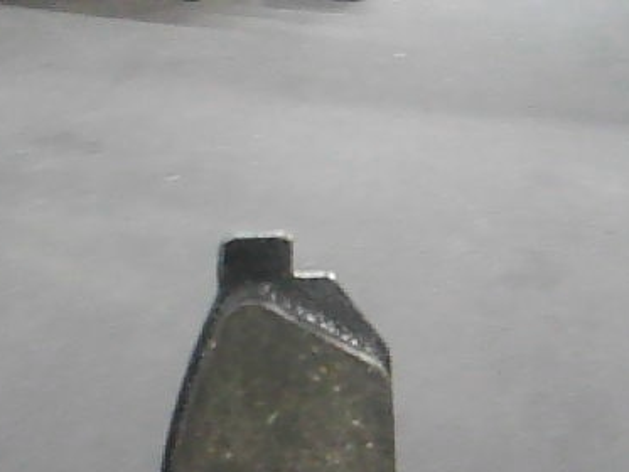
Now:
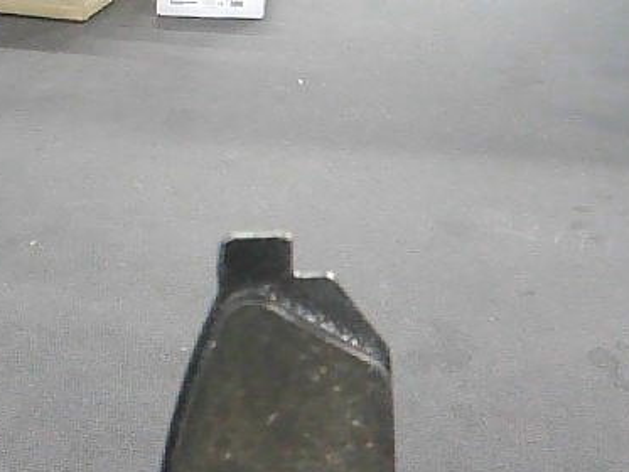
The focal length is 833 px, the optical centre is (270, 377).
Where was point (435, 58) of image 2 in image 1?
[524, 38]
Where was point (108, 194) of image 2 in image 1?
[233, 142]
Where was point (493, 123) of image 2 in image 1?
[579, 95]
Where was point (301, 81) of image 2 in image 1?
[399, 55]
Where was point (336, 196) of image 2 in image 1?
[435, 150]
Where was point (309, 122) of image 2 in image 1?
[408, 89]
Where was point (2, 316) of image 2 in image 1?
[153, 232]
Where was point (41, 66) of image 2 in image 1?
[164, 36]
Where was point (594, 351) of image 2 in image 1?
out of view
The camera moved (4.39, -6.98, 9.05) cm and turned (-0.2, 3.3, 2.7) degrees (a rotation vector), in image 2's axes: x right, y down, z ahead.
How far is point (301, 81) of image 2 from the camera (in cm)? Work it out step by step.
Match in image 1: (399, 55)
Lens distortion: small
With the camera's turn undone = (399, 55) rotated by (0.2, -3.3, -2.7) degrees = (335, 49)
Shift in x = 335 - 301 = 34 px
Pixels from centre = 335 - 270 = 65 px
Depth = (focal length × move right - pixels from centre × move ahead) / shift = (833 × 4.39 - 65 × 9.05) / 34 = (3656.87 - 588.25) / 34 = 3068.62 / 34 = 90.3 cm
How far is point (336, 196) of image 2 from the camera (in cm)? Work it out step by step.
Match in image 1: (435, 150)
Lens distortion: small
With the camera's turn undone = (435, 150) rotated by (0.2, -3.3, -2.7) degrees = (375, 143)
Shift in y = 143 - 196 = -53 px
Pixels from centre = 143 - 377 = -234 px
Depth = (focal length × move down - pixels from centre × move ahead) / shift = (833 × (-6.98) - (-234) × 9.05) / (-53) = (-5814.34 - (-2117.7)) / (-53) = -3696.64 / (-53) = 69.7 cm
